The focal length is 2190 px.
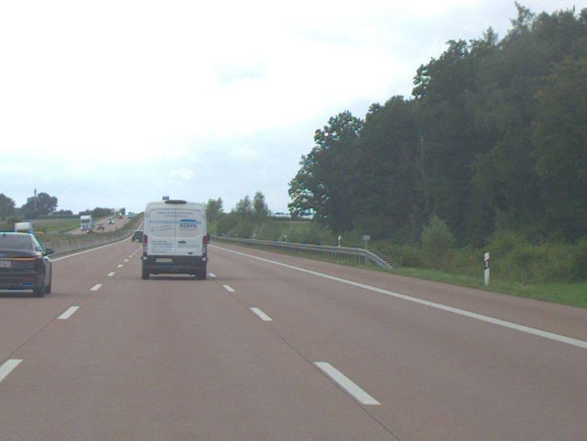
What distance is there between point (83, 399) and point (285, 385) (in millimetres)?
2812

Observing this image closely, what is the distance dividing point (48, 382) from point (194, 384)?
1.46 meters

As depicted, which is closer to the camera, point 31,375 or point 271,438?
point 271,438

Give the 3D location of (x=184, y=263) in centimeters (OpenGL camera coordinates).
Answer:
(-323, -126, -6518)

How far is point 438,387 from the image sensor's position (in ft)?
70.9

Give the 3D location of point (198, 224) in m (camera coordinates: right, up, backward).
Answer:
(-2.85, -0.13, -65.23)

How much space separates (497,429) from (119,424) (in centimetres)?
295

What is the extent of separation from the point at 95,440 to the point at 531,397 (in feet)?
19.6

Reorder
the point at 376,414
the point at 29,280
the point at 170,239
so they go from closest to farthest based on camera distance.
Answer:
1. the point at 376,414
2. the point at 29,280
3. the point at 170,239

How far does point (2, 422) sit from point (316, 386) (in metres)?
5.16

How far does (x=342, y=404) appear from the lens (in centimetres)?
1930

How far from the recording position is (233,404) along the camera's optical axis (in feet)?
62.8

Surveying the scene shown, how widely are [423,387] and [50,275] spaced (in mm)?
25175

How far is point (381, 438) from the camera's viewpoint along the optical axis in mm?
16264

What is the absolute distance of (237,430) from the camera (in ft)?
55.4

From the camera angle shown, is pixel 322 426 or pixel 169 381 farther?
pixel 169 381

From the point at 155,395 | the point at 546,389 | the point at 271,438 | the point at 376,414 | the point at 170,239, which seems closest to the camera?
the point at 271,438

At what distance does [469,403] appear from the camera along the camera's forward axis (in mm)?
19544

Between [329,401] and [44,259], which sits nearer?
[329,401]

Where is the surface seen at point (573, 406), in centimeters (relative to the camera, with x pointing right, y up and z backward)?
(248, -163, -1953)

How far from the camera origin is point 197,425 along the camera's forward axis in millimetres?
17100

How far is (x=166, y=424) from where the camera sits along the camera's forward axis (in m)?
17.1

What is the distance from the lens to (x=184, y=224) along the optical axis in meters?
65.2
